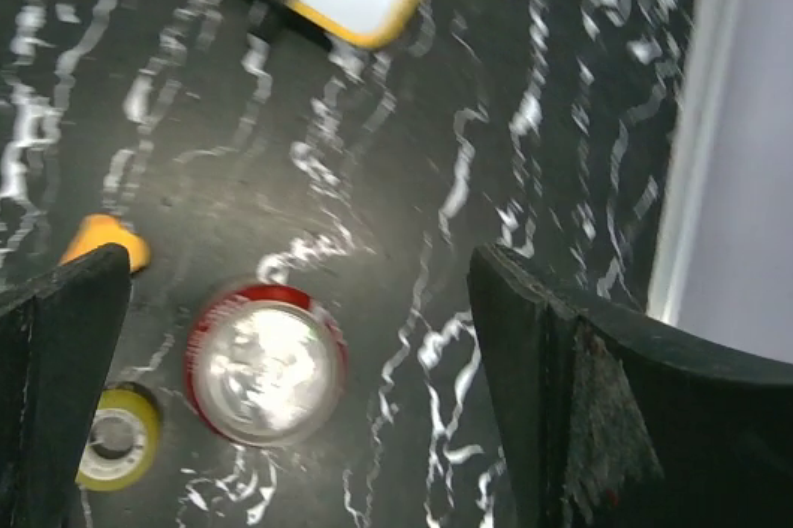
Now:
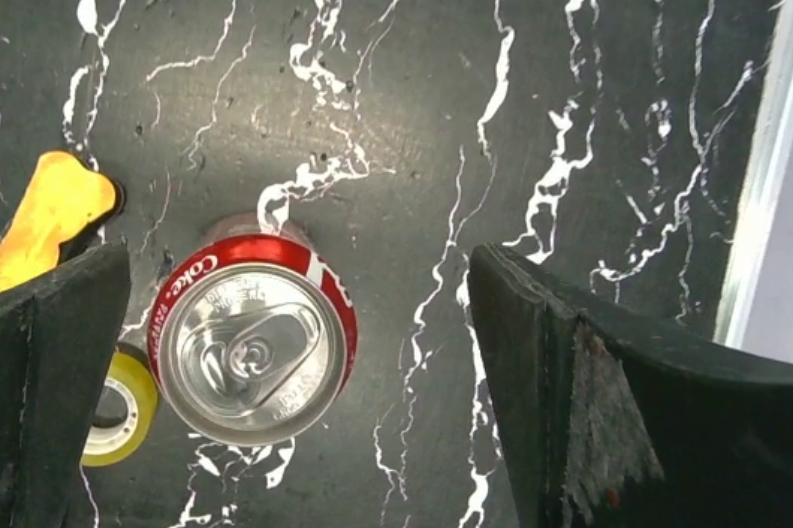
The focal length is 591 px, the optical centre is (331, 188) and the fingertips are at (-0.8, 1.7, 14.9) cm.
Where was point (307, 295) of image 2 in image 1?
[313, 329]
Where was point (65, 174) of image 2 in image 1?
[103, 231]
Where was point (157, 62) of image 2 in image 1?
[188, 149]
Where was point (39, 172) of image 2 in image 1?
[82, 229]
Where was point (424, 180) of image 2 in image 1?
[396, 258]
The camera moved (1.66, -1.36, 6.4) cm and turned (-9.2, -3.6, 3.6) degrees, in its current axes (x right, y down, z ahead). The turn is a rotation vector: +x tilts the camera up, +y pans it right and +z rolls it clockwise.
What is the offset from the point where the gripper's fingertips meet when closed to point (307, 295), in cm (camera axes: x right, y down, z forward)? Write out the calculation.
In image 1: (313, 329)
Lens distortion: small
Without the rotation = (313, 329) rotated by (9.2, 3.6, -3.6) degrees = (356, 231)
Disparity in y = 231 − 295 = -64 px
Pixels from centre = 231 − 188 = 43 px
Depth = (focal length × move down − pixels from centre × move ahead) / disparity = (591 × (-1.36) − 43 × 6.4) / (-64) = (-803.76 − 275.2) / (-64) = -1078.96 / (-64) = 16.9 cm
Right of the camera = (x − centre x) × depth / focal length = (307 − 331) × 16.9 / 591 = -0.7 cm
Down from the camera = (y − centre y) × depth / focal length = (295 − 188) × 16.9 / 591 = 3.1 cm
From the fingertips = (right, down, depth) − fingertips = (-0.7, 3.1, 16.9) − (-0.8, 1.7, 14.9) = (0.1, 1.4, 2.0) cm
Between the fingers? no
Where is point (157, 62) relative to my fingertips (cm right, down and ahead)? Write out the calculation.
In image 1: (188, 149)
Lens distortion: small
Without the rotation = (188, 149) rotated by (9.2, 3.6, -3.6) degrees = (219, 61)
Disparity in x = 219 − 157 = 62 px
Pixels from centre = 219 − 331 = -112 px
Depth = (focal length × move right − pixels from centre × move ahead) / disparity = (591 × 1.66 − (-112) × 6.4) / 62 = (981.06 − (-716.8)) / 62 = 1697.86 / 62 = 27.4 cm
Right of the camera = (x − centre x) × depth / focal length = (157 − 331) × 27.4 / 591 = -8.1 cm
Down from the camera = (y − centre y) × depth / focal length = (62 − 188) × 27.4 / 591 = -5.8 cm
From the fingertips = (right, down, depth) − fingertips = (-8.1, -5.8, 27.4) − (-0.8, 1.7, 14.9) = (-7.3, -7.5, 12.5) cm
Between the fingers? no
